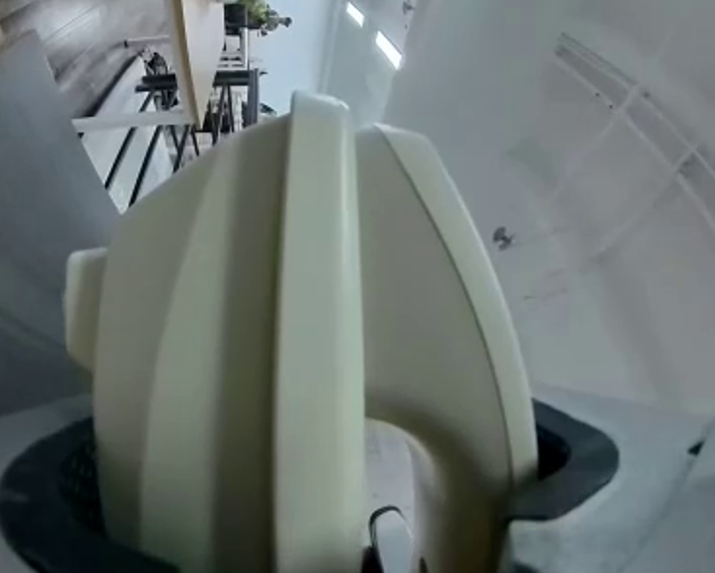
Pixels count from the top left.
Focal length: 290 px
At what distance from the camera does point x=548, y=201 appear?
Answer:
8.6 feet.
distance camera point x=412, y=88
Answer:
6.9 feet.
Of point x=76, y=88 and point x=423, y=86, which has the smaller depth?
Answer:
Point x=76, y=88.
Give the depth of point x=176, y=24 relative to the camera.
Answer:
2.2 feet.
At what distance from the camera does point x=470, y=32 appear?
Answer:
5.5 feet.
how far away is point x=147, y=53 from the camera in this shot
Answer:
5.0 feet.
